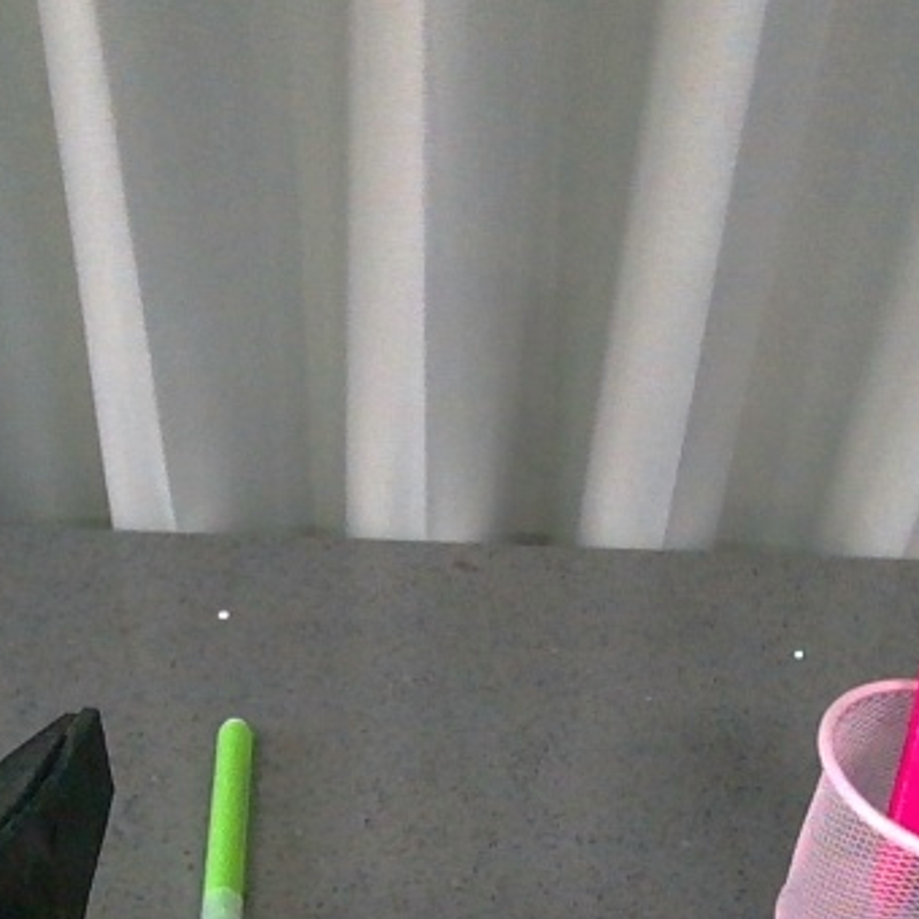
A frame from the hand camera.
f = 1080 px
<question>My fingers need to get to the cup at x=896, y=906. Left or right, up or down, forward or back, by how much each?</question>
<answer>Estimate: 14.4 centimetres right, 21.7 centimetres down and 16.9 centimetres forward.</answer>
